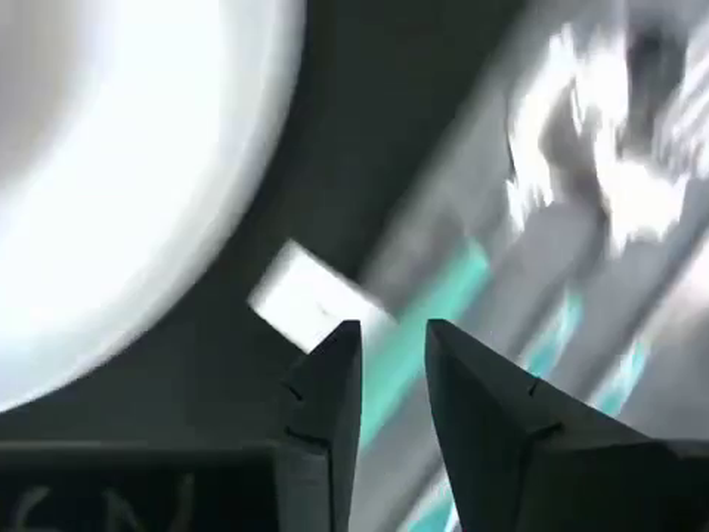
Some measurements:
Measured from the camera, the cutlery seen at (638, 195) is 15.8 cm away.
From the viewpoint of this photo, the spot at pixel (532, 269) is 16.4 cm away.
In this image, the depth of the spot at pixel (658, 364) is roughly 16.6 cm.
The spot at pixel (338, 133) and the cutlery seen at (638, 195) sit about 10.2 cm from each other.
